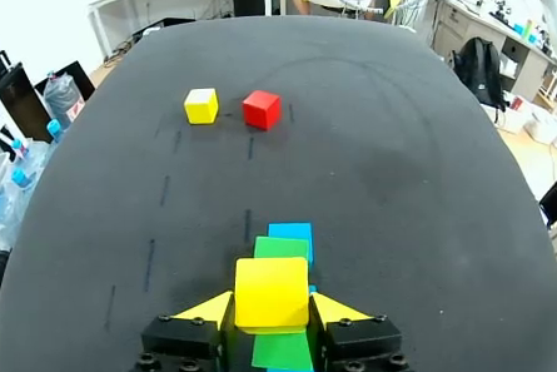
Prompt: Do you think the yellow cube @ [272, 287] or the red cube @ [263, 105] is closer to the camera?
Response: Should be the yellow cube.

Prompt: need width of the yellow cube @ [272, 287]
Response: The yellow cube @ [272, 287]: about 30 millimeters.

